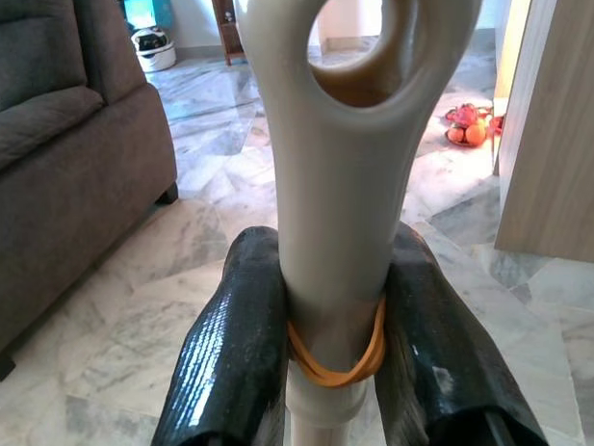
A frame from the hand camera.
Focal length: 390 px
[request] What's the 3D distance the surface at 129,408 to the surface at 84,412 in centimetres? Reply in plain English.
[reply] approx 11.3 centimeters
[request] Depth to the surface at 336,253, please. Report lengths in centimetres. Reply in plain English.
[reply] 6.5 centimeters from the camera.
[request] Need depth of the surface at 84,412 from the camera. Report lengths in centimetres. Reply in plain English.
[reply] I'd say 93.7 centimeters.
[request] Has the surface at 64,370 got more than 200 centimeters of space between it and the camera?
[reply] No
